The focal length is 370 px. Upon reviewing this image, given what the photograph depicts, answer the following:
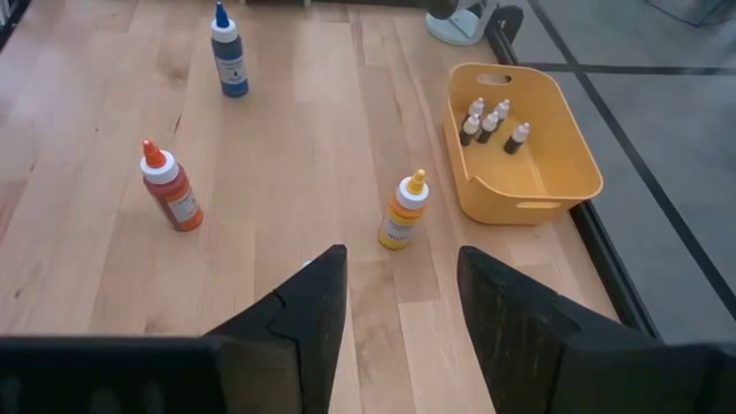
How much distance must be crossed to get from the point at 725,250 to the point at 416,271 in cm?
183.5

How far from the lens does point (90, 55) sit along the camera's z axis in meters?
0.499

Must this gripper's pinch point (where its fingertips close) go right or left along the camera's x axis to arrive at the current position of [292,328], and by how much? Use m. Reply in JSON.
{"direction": "left", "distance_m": 0.023}

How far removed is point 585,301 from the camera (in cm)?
40.4

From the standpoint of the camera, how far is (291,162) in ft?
1.481

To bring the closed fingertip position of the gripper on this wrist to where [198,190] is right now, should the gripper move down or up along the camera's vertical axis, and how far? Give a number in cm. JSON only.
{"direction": "up", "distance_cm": 3.4}

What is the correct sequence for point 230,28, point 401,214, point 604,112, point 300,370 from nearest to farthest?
point 300,370, point 401,214, point 230,28, point 604,112

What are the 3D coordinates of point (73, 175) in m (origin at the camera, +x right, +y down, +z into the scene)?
(-0.320, -0.031, 0.401)

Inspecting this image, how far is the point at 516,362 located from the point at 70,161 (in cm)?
49.9

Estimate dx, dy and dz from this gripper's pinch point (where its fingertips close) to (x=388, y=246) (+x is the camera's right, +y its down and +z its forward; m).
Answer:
(0.012, 0.028, 0.295)

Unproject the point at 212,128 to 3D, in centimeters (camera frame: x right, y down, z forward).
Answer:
(-19.3, -9.4, 46.3)

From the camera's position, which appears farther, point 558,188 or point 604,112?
point 604,112

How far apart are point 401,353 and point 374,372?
0.031 meters

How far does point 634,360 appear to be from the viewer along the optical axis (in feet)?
0.140

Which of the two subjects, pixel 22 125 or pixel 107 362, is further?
pixel 22 125

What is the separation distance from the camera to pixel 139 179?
410 mm

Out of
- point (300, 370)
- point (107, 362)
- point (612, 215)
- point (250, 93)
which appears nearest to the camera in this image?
point (107, 362)

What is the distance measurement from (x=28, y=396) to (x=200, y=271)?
1.167ft

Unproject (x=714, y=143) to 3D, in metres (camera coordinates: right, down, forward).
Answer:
(1.802, -0.315, 1.915)

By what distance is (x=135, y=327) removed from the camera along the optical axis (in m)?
0.330

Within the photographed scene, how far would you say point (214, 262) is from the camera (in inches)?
14.64

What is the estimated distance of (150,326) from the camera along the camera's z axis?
332mm

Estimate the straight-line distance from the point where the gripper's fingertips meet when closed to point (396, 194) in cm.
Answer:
24.0

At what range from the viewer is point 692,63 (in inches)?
90.83

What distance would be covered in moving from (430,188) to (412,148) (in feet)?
0.207

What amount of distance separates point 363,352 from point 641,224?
1.669 metres

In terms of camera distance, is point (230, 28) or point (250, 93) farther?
point (250, 93)
